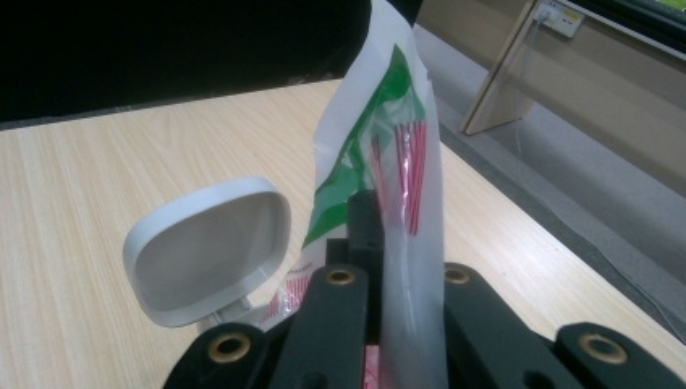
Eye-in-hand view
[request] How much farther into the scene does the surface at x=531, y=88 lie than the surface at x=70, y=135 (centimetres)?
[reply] 112.2 centimetres
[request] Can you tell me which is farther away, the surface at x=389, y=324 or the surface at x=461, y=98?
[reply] the surface at x=461, y=98
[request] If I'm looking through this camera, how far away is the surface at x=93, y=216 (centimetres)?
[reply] 32.3 centimetres
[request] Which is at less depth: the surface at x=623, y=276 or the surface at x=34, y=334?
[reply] the surface at x=34, y=334
